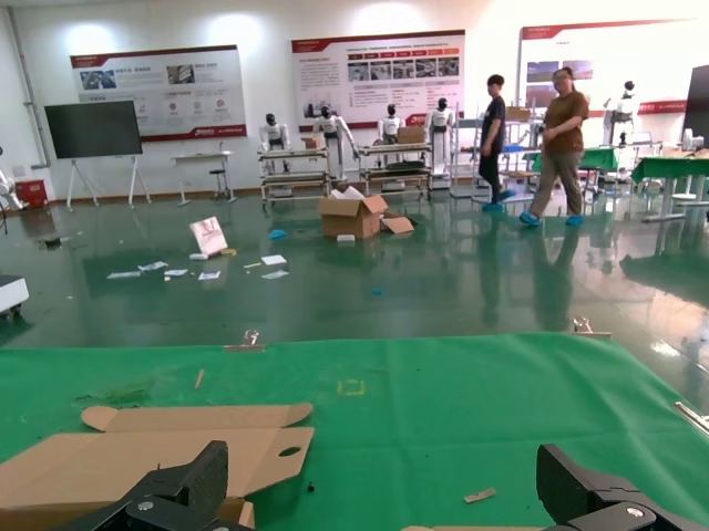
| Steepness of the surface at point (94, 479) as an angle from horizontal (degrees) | 15 |
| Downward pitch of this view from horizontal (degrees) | 16 |
